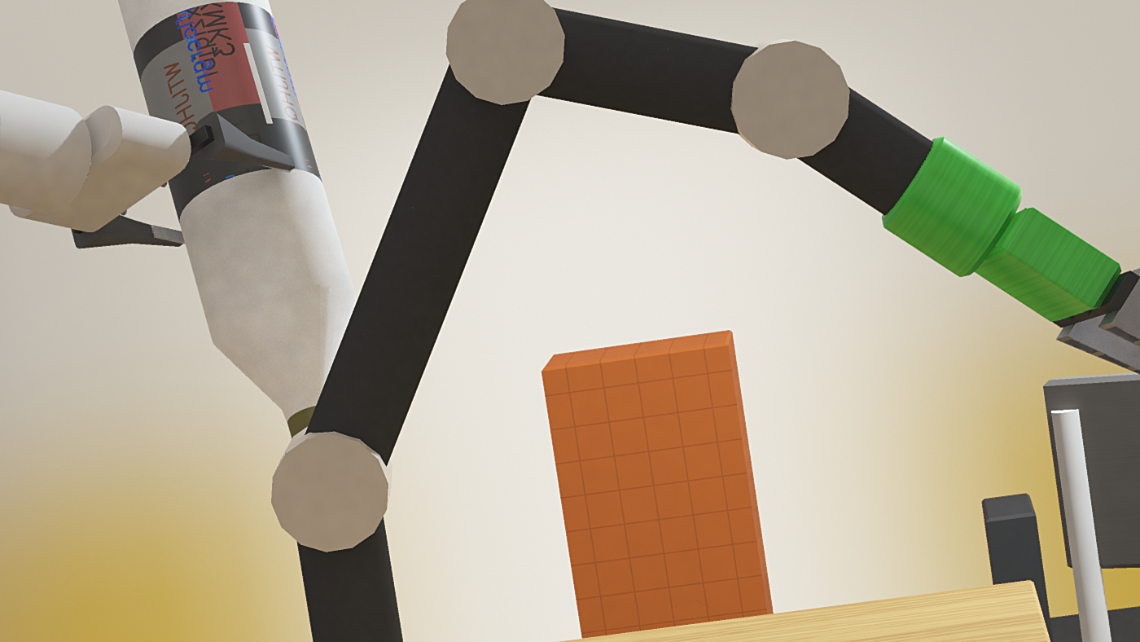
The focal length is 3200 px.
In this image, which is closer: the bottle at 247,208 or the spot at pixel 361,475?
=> The spot at pixel 361,475
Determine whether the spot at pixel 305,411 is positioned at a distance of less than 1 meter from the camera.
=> No
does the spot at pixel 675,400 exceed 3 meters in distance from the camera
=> Yes
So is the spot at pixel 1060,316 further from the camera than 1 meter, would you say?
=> Yes
